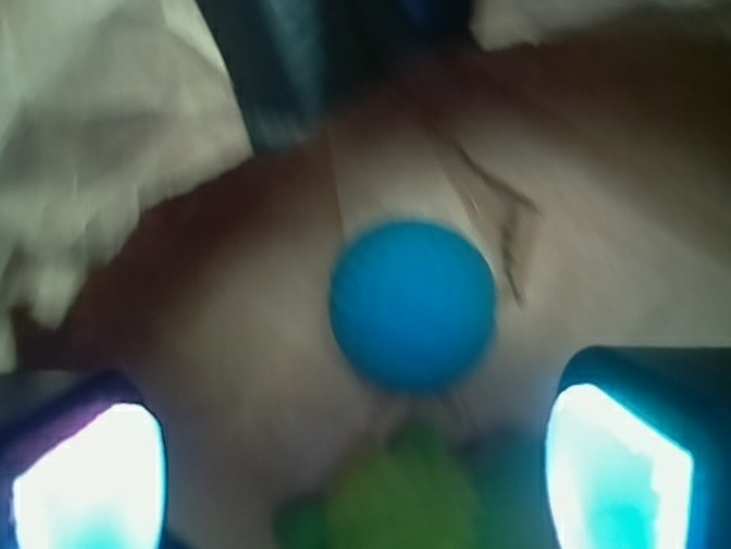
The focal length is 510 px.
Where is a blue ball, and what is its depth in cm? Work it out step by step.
Location: (414, 303)
Opposite edges: (412, 221), (412, 393)
Size in the image = 393 - 221 = 172 px
Real size ≈ 4.0 cm
Distance = focal length · real size / size in the image = 510 · 4.0 / 172 = 11.9 cm
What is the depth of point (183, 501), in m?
0.145
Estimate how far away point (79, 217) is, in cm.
6.7
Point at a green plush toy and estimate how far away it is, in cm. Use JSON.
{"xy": [393, 509], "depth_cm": 11.3}
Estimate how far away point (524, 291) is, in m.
0.142
